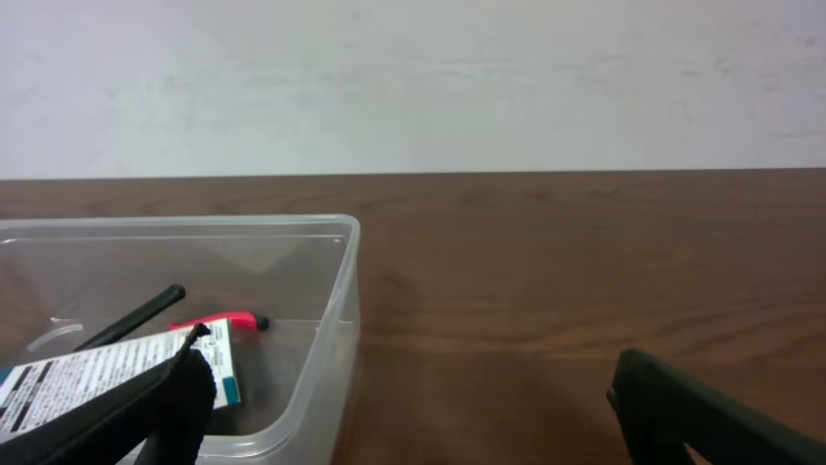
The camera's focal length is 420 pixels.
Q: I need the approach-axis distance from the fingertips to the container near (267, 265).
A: Along the tool axis, the container near (267, 265) sits beyond the tool tip by 22.0 cm.
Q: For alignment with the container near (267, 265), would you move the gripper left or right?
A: To grasp the container near (267, 265), the jaws have to slide left.
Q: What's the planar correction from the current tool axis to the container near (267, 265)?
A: The sideways and vertical offset from the gripper's axis to the container near (267, 265) is 11.5 cm to the left and 9.3 cm down.
